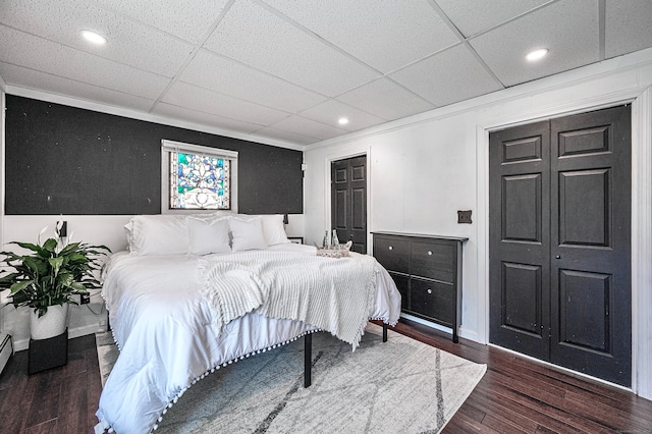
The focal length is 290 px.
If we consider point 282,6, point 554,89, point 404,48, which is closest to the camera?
point 282,6

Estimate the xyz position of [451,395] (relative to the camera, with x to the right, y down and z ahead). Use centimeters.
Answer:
(87, 123, 200)

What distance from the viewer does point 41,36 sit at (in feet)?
6.22

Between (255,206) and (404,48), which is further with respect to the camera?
(255,206)

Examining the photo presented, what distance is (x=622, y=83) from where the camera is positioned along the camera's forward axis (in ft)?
6.97

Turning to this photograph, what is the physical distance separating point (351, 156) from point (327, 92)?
153 cm

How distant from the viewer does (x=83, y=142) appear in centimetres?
303

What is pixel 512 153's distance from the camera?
107 inches

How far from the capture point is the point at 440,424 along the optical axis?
173 cm

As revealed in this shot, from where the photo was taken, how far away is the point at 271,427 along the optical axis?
1688 millimetres

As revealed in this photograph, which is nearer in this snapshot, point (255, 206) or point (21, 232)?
point (21, 232)

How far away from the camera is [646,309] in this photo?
6.73 feet

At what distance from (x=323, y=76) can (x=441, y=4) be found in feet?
3.54

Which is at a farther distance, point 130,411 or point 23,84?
point 23,84

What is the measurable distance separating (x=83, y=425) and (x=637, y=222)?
152 inches

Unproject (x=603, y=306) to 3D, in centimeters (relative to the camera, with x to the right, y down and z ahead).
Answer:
(214, 69, 223)

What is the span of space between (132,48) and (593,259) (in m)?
3.77

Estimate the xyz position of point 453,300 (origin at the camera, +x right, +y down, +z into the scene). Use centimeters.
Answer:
(127, 82, 287)

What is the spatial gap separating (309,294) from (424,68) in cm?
200

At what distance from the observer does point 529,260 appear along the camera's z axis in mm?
2609

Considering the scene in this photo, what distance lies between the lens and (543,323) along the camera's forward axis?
252 centimetres

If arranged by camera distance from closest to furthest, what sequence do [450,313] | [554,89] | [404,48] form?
[404,48] → [554,89] → [450,313]

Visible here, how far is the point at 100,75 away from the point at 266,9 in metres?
1.75
